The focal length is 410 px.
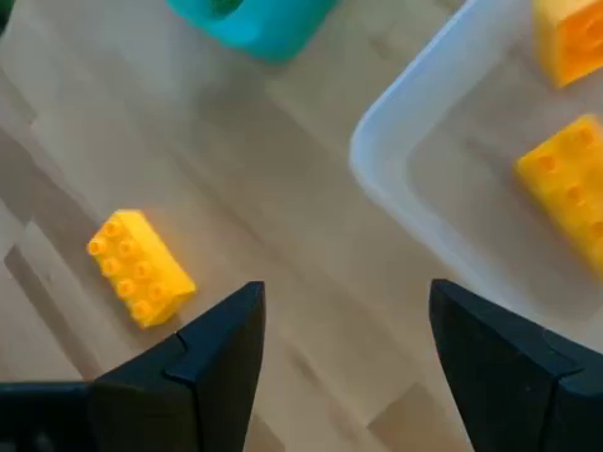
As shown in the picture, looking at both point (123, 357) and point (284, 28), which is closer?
point (284, 28)

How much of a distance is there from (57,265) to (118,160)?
88mm

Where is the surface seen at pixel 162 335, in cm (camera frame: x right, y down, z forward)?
(-8.5, 6.8, 25.3)

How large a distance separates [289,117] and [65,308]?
0.201 metres

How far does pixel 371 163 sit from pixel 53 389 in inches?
7.42

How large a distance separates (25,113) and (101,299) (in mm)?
148

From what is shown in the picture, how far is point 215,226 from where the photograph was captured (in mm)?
241

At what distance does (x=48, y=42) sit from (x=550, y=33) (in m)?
0.312

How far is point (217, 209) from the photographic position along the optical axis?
9.46 inches

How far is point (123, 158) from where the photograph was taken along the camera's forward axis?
26.5cm

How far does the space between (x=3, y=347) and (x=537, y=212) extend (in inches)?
14.17

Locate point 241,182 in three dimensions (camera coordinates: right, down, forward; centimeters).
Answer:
(-3.4, -2.5, 23.5)

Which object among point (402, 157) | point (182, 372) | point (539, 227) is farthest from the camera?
point (402, 157)

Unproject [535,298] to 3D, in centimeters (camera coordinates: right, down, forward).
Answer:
(10.7, 3.3, 18.2)

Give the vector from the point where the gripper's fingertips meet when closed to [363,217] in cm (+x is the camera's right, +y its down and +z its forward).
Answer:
(1.8, -2.3, 10.2)

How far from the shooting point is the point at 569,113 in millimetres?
177

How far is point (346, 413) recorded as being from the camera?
0.695ft

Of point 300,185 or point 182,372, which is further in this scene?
point 300,185

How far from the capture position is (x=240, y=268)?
0.235 metres

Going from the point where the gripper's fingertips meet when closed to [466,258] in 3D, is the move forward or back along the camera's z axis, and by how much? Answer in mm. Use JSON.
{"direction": "forward", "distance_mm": 84}

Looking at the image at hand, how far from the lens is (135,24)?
0.264 m

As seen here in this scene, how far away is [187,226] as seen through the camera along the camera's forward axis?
0.812 feet

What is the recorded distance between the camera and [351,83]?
0.214m

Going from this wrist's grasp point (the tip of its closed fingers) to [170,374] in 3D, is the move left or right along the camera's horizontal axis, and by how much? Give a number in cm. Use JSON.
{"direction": "left", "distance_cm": 3.3}

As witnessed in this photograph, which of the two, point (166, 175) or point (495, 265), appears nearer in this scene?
point (495, 265)

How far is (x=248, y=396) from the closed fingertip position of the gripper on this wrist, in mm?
37

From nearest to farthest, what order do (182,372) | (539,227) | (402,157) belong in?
(182,372)
(539,227)
(402,157)
